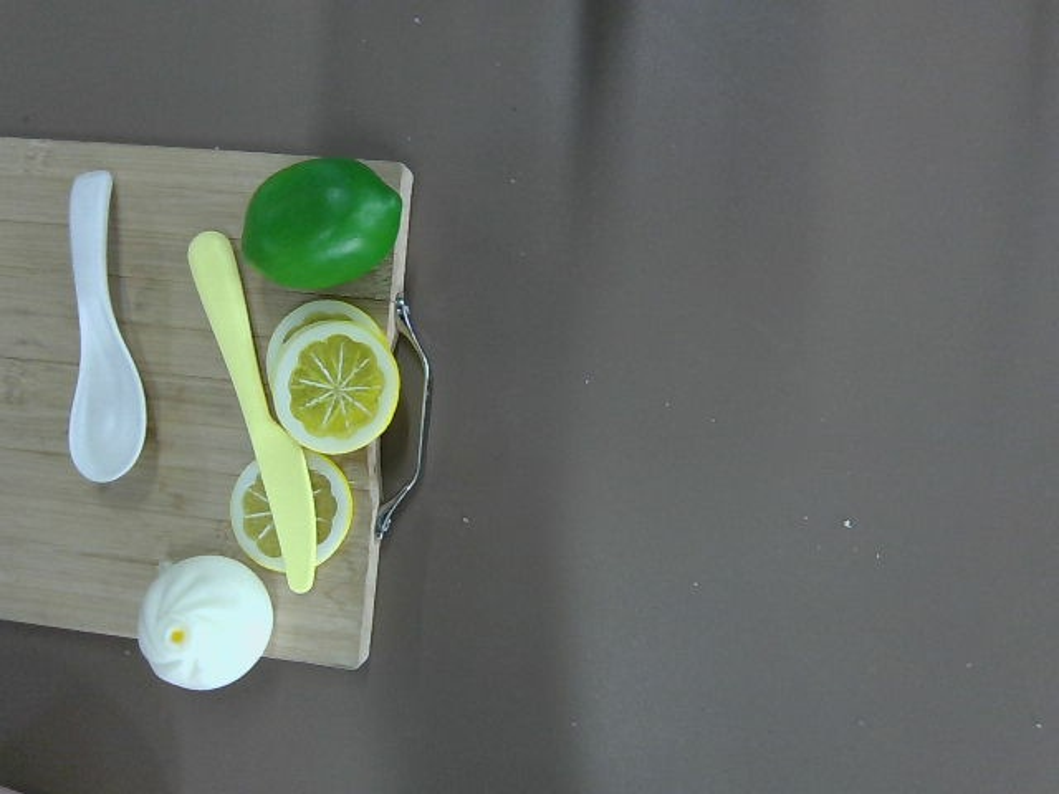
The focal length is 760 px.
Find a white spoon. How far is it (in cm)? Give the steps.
Position in the image: (108, 414)
Endpoints: (107, 172), (107, 482)
Size in pixels = 482 - 172 = 310 px
Physical size ≈ 14.7 cm
Depth = focal length * physical size / size in pixels = 760 * 14.7 / 310 = 36.0 cm
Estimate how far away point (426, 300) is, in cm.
37.0
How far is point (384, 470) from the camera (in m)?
0.370
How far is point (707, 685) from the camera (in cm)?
35.8
